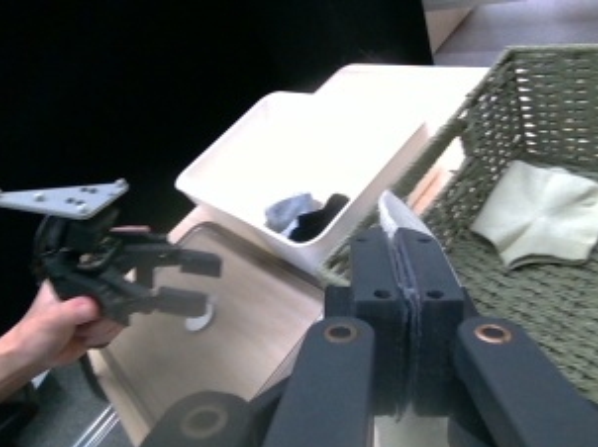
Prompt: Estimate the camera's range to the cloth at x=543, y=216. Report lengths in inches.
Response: 14.0

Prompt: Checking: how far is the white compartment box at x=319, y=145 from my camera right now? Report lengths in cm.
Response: 57.9

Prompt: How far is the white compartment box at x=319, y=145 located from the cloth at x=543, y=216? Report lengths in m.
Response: 0.319

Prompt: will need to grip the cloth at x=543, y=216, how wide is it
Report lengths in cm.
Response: 9.3

